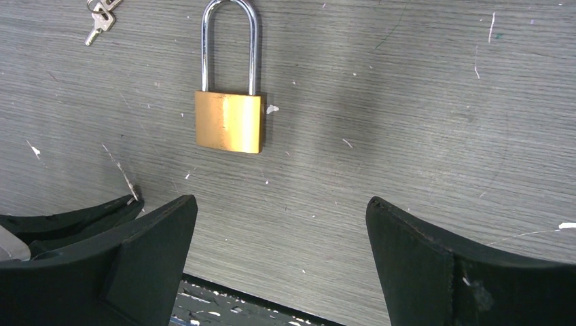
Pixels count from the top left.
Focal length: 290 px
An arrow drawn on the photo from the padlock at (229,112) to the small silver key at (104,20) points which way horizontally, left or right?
Left
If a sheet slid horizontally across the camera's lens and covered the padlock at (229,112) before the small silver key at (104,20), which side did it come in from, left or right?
Right
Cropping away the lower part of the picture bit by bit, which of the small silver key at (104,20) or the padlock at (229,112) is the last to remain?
The small silver key
